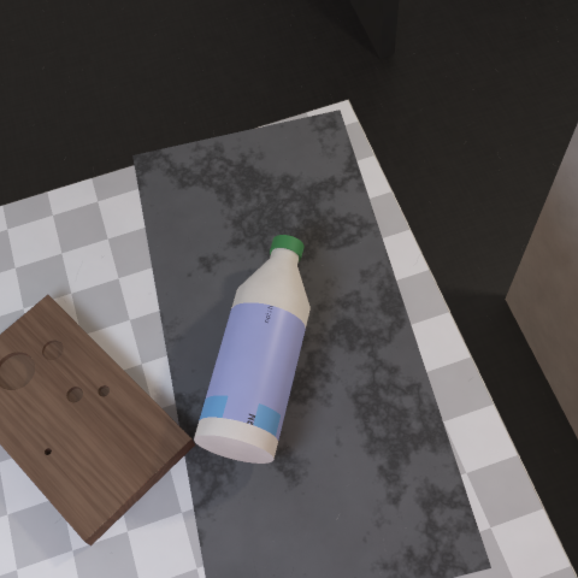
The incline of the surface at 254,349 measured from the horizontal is 3 deg.
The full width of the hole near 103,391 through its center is 1.0cm.
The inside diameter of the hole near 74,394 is 1.5cm.
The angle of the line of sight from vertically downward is 27 deg.
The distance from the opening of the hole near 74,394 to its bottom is 0.5cm.
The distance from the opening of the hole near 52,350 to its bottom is 0.4cm.
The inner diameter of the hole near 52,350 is 2.0cm.
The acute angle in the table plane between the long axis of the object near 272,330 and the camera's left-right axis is 77 deg.
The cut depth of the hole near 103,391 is 0.6cm.
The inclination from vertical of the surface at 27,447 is 90 deg.
